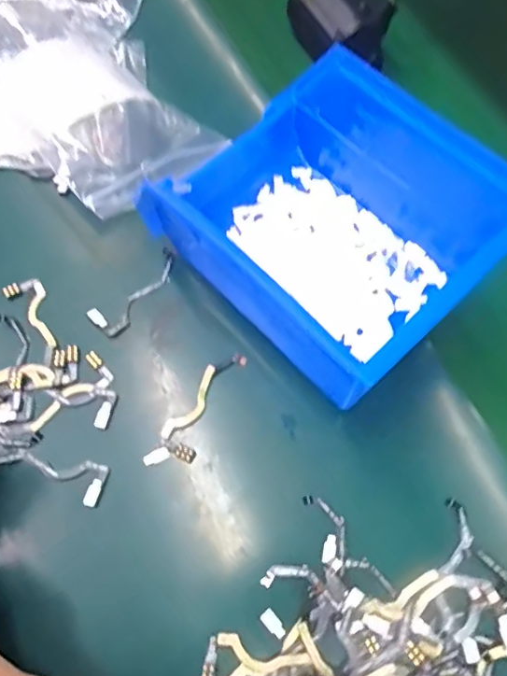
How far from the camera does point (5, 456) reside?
0.236m

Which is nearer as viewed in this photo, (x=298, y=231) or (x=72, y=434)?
(x=72, y=434)

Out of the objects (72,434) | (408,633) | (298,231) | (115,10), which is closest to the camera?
(408,633)

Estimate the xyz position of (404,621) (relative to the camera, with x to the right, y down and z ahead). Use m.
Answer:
(0.057, 0.107, 0.200)

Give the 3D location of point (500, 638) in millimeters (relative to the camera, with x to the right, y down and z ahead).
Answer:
(93, 113, 197)

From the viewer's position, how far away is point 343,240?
10.70 inches

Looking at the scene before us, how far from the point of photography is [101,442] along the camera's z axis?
0.238 m

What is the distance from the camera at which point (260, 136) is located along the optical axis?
0.865ft

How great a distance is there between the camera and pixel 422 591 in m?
0.203

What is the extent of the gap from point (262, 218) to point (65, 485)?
0.159 meters

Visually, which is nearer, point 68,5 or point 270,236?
point 270,236

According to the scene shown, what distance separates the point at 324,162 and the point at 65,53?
0.489 ft

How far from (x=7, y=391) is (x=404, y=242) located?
0.671 feet

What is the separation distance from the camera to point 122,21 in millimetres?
360

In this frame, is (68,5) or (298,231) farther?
(68,5)

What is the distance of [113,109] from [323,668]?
29.5 cm

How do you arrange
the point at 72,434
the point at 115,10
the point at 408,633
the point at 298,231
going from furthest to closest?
the point at 115,10
the point at 298,231
the point at 72,434
the point at 408,633

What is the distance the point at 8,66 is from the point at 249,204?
15.2cm

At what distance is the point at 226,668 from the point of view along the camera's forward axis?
20.0 centimetres

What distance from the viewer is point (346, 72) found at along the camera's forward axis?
232 millimetres

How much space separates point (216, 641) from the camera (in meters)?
0.203

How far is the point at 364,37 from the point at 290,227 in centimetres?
14.4

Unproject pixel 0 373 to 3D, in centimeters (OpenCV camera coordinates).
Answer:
(-11.7, 1.6, 25.1)
